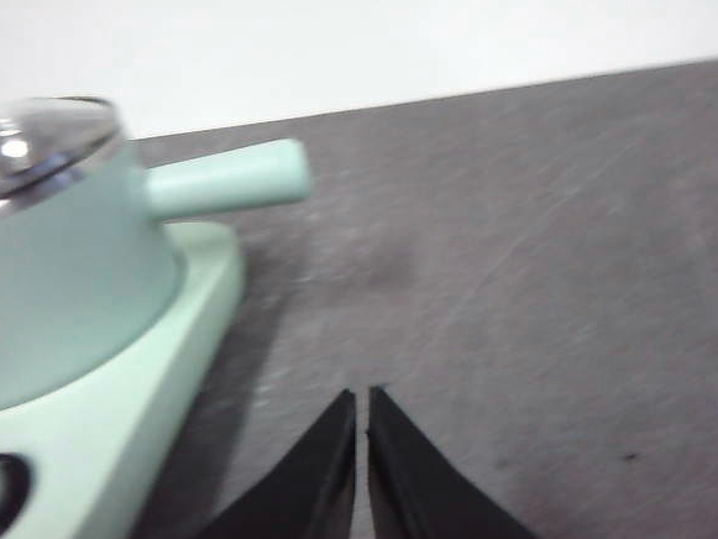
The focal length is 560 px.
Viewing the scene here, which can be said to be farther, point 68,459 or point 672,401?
point 672,401

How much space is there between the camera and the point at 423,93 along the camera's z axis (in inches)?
27.13

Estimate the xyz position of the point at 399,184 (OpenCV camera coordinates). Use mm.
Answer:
(36, -76, 497)

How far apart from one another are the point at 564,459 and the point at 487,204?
24.0 centimetres

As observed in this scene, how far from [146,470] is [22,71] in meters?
0.70

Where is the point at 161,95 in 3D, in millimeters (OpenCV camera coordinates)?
(-256, -225, 726)

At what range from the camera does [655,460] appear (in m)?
0.23

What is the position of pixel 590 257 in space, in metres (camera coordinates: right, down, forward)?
(0.147, -0.007, 0.356)

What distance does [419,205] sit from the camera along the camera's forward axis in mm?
456

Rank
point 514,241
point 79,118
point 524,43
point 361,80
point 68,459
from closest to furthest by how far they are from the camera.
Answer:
point 68,459 → point 79,118 → point 514,241 → point 524,43 → point 361,80

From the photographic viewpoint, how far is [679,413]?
248 mm

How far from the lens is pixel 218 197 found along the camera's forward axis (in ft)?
0.88

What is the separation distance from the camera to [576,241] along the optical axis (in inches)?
14.73

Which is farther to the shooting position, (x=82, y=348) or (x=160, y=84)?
(x=160, y=84)

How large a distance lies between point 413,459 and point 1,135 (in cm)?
26.8

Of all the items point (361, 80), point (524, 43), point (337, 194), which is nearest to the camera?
point (337, 194)

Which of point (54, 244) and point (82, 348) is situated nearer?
point (54, 244)

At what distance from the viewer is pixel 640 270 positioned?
33.7 cm

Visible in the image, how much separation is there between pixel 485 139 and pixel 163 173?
36.3cm

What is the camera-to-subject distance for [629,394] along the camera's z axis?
0.857 feet

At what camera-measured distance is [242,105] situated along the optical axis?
72.2cm

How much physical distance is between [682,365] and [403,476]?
0.788ft

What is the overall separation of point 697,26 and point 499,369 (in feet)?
1.80
